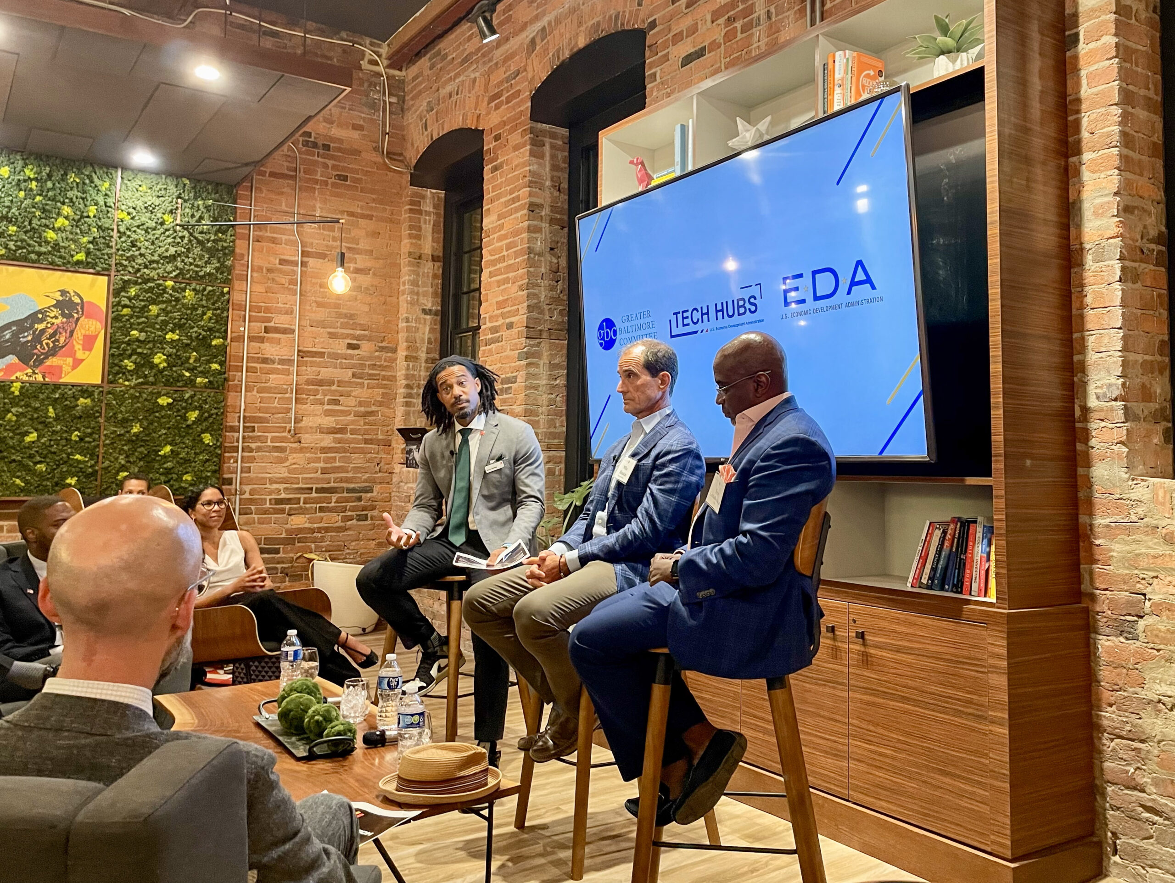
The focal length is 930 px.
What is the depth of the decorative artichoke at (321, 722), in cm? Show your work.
Opposite edges: (333, 704), (307, 734)
True size ≈ 9.9 cm
Apparent size = √((333 − 307)² + (734 − 704)²) = 40 px
Distance from the camera = focal length × true size ÷ apparent size = 930 × 9.9 ÷ 40 = 230.2 cm
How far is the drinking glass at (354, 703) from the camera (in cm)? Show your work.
Opposite edges: (360, 676), (351, 723)
True size ≈ 13.2 cm
Apparent size = √((360 − 351)² + (723 − 676)²) = 48 px
Distance from the camera = focal length × true size ÷ apparent size = 930 × 13.2 ÷ 48 = 255.8 cm
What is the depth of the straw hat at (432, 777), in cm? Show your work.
Opposite edges: (378, 784), (500, 774)
True size ≈ 25.8 cm
Apparent size = √((500 − 378)² + (784 − 774)²) = 122 px
Distance from the camera = focal length × true size ÷ apparent size = 930 × 25.8 ÷ 122 = 196.7 cm
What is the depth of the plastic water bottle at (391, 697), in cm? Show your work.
Opposite edges: (391, 653), (388, 733)
True size ≈ 22.0 cm
Apparent size = √((391 − 388)² + (733 − 653)²) = 80 px
Distance from the camera = focal length × true size ÷ apparent size = 930 × 22.0 ÷ 80 = 255.8 cm
